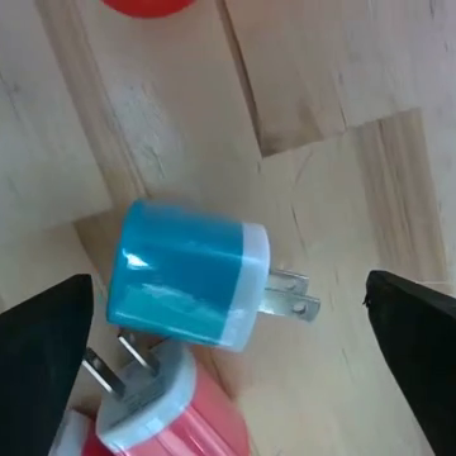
Query: From the wrist camera view, is the pink plug at column 165, row 424 on the gripper's left side? Reply YES or NO.
Result: YES
Query: In the picture from the camera on the wrist, what's the up/down difference between the small teal plug at column 183, row 294 and the gripper's direction line?
Result: Up: 0.006 m
Query: Up or down from the gripper's aim in the wrist cam: how far to the pink plug at column 165, row 424?
Result: Down: 0.029 m
Query: Estimate how far the small teal plug at column 183, row 294 sits to the left or right of the gripper tips.
Result: Left: 0.015 m
